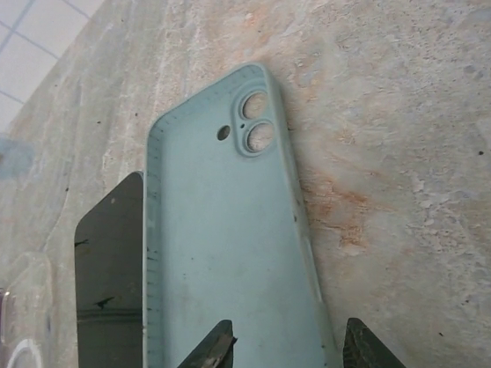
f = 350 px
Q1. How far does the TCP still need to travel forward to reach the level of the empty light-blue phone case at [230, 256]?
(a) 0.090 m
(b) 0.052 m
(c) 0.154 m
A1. (b) 0.052 m

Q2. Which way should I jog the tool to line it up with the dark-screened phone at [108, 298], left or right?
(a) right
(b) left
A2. (b) left

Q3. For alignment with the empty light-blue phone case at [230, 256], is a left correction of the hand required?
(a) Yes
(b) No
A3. (a) Yes

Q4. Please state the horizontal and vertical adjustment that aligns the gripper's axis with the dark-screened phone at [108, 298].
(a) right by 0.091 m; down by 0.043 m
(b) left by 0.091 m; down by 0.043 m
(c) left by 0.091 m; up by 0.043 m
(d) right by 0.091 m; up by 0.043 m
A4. (b) left by 0.091 m; down by 0.043 m

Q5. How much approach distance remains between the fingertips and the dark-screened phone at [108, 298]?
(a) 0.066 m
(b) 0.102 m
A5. (a) 0.066 m

